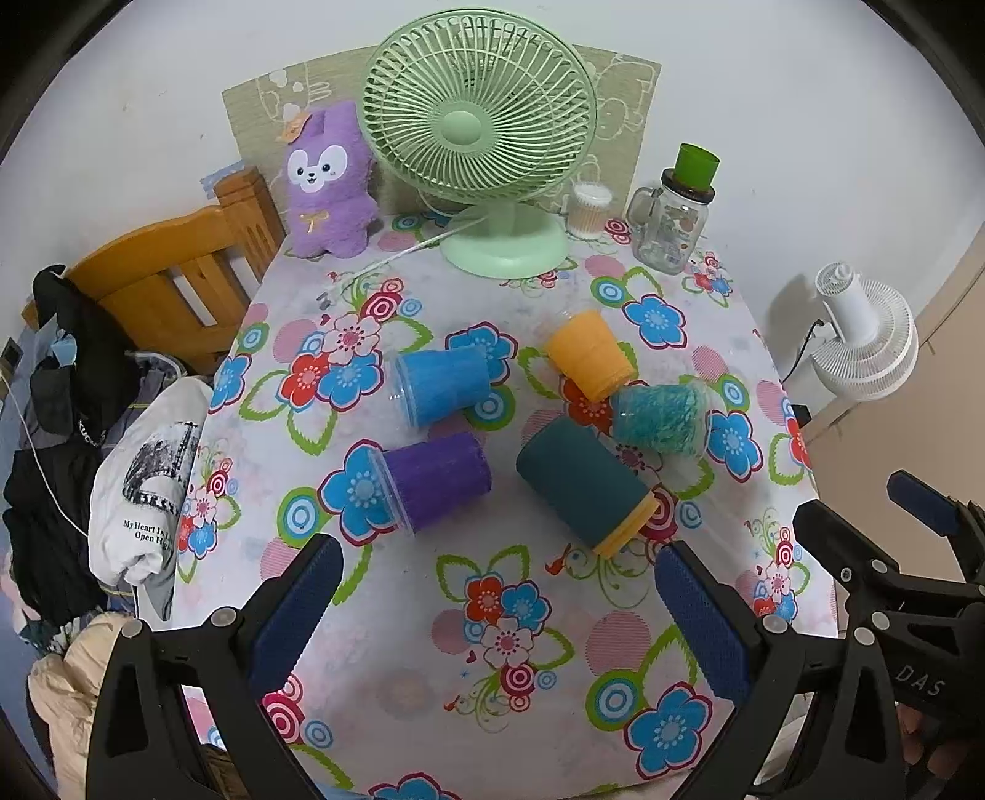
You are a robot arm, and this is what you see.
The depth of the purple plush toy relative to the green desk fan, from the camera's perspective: farther.
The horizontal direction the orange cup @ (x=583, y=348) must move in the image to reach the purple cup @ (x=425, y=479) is left.
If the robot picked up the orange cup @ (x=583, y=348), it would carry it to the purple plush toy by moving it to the left in the frame.
